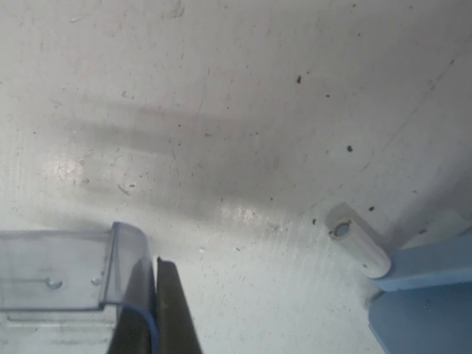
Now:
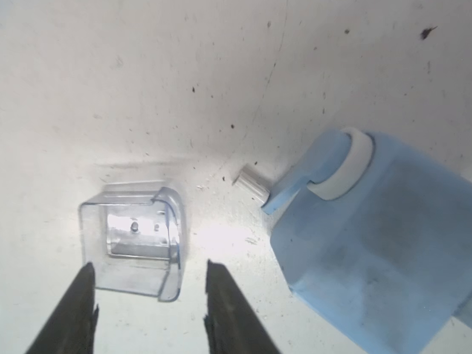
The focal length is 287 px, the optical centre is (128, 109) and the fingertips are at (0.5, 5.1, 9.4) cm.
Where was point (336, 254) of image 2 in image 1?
out of view
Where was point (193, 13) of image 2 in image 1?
out of view
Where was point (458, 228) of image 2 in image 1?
out of view
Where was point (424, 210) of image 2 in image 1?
out of view
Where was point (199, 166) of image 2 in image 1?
[281, 198]
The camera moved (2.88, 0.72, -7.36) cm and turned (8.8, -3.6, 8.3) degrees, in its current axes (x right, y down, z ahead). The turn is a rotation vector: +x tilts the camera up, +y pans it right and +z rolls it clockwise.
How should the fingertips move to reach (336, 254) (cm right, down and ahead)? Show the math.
Match in image 1: out of view, so can't triangulate
Depth: about 12.1 cm
Right of the camera: about 8.8 cm
Down from the camera: about 5.7 cm
From the fingertips = (right, down, depth) - fingertips = (8.8, 5.7, 12.1) - (0.5, 5.1, 9.4) = (8.3, 0.6, 2.7) cm
Between the fingers? no
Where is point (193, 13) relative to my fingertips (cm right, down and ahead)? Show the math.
Match in image 1: out of view, so can't triangulate
Depth: about 17.4 cm
Right of the camera: about 4.0 cm
Down from the camera: about -5.5 cm
From the fingertips = (right, down, depth) - fingertips = (4.0, -5.5, 17.4) - (0.5, 5.1, 9.4) = (3.5, -10.6, 8.0) cm
Between the fingers? no
